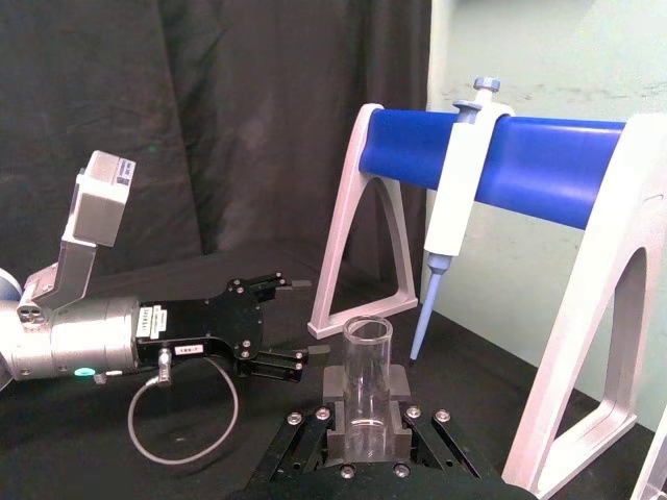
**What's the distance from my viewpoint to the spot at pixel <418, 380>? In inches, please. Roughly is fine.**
It's roughly 17 inches from the lens.

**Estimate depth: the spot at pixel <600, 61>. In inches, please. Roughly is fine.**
Roughly 23 inches from the viewpoint.

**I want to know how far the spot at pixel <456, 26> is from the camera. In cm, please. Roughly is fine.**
Maybe 76 centimeters.

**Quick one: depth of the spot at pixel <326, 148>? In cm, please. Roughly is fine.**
Close to 79 centimeters.

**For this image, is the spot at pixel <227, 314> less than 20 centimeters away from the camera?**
no

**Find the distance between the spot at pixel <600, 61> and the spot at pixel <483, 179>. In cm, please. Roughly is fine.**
Close to 43 centimeters.

